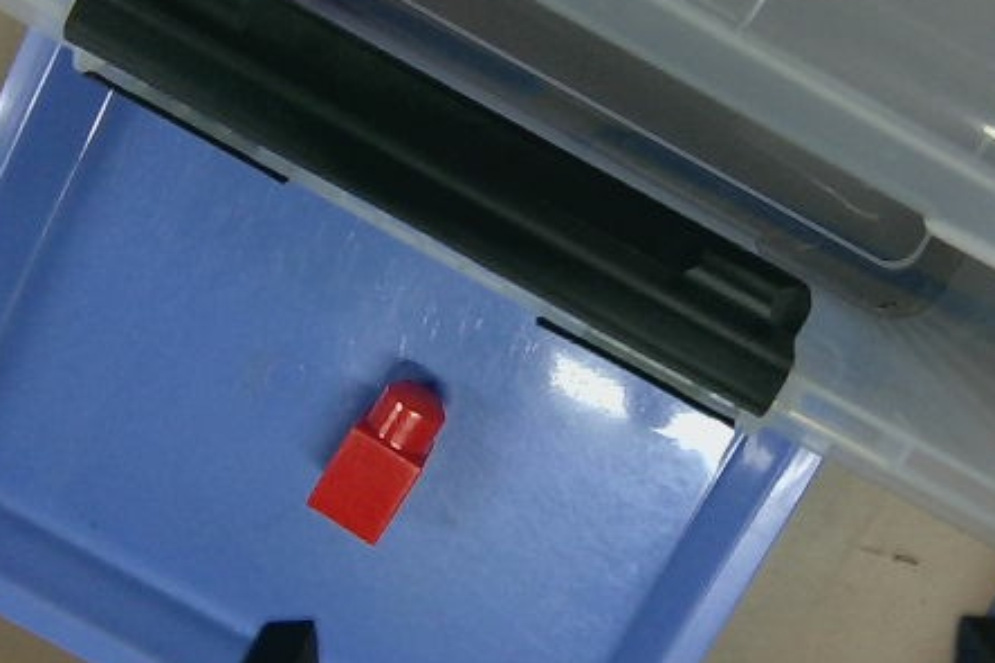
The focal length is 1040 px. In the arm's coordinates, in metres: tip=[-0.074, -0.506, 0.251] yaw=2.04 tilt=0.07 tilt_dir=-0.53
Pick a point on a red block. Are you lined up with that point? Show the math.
Red block: at (371, 473)
Spot straight below the gripper: (628, 313)
Error right in the picture ≈ -0.097 m
Error up in the picture ≈ -0.057 m
Picture right, in the arm's axes = (cos(yaw), sin(yaw)) = (cos(2.04), sin(2.04)) = (-0.452, 0.892)
Picture up, in the arm's axes = (-sin(yaw), cos(yaw)) = (-0.892, -0.452)
Move = error right * picture right + error up * picture up = -0.097 * (-0.452, 0.892) + (-0.057) * (-0.892, -0.452) = (0.095, -0.061) m
New position = tip + move = (-0.074, -0.506) + (0.095, -0.061) = (0.021, -0.567) m
Length of the move = sqrt(0.095^2 + (-0.061)^2) = 0.113 m
Lined up (within 0.02 m)? 0.113 >= 0.02, so no
